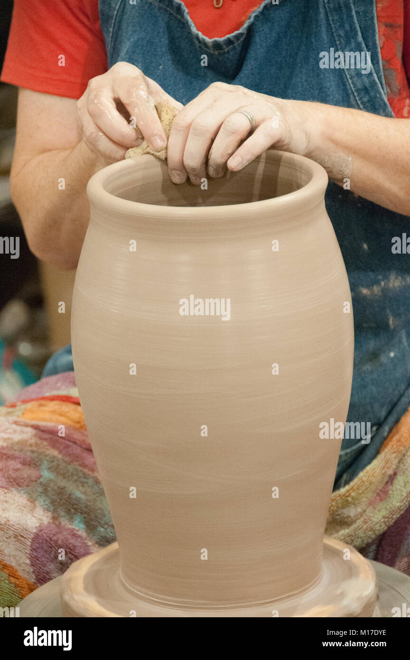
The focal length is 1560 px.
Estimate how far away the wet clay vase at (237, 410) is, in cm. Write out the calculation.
Edges: (272, 149), (272, 616)
Physical size ~ 38.7 cm
Size in the image = 616 - 149 = 467 px
Depth = focal length * physical size / size in the image = 1560 * 38.7 / 467 = 129.3 cm
